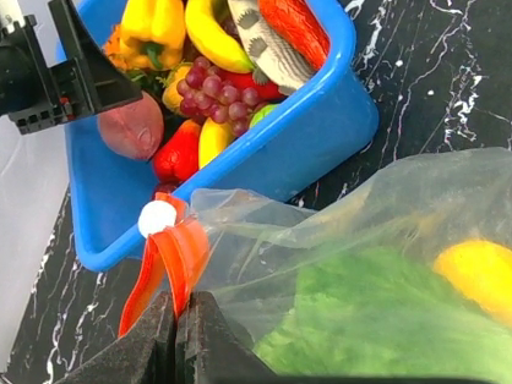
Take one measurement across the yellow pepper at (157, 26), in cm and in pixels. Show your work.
Actual size ≈ 6.8 cm
Edge pixels: (120, 26), (185, 26)
Size in pixels = 185 − 120 = 65 px
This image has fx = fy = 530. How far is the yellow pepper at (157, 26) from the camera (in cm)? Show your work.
Distance from the camera = focal length × actual size ÷ size in pixels = 530 × 6.8 ÷ 65 = 55.4 cm
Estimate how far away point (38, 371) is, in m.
0.72
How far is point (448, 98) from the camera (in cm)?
43.2
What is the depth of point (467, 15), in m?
0.44
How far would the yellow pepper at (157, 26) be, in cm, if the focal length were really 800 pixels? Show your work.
Distance from the camera = focal length × actual size ÷ size in pixels = 800 × 6.8 ÷ 65 = 83.7 cm
